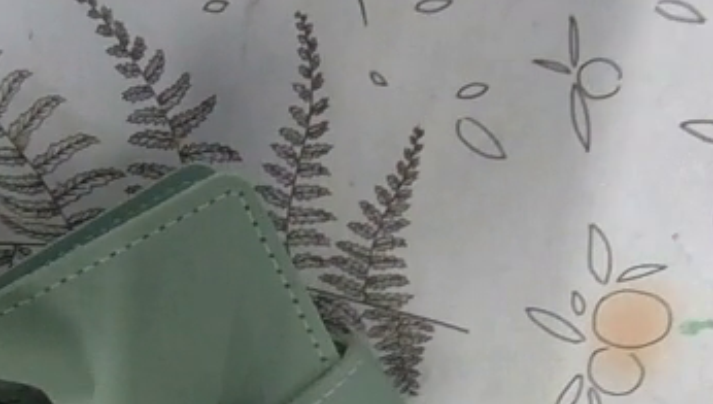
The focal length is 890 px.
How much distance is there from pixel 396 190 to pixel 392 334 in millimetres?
27

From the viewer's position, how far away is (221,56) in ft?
0.528

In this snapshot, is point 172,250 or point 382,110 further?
point 382,110

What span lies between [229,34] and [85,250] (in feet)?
0.159

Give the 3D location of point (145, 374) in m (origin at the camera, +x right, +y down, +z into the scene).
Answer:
(-0.035, 0.028, 0.141)

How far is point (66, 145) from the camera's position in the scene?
168 mm

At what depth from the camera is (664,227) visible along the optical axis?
0.157 meters

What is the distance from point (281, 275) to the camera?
0.474ft

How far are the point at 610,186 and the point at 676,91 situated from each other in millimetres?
18

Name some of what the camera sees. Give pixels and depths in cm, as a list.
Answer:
- card holder (143, 341): 14.0 cm

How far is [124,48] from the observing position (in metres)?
0.163

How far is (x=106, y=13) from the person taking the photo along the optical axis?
162 mm

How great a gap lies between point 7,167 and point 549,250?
0.103 meters

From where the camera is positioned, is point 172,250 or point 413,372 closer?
point 172,250

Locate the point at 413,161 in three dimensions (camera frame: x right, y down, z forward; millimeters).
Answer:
(9, -7, 160)

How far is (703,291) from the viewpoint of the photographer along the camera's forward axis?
0.517ft

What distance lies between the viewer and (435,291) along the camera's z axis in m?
0.164
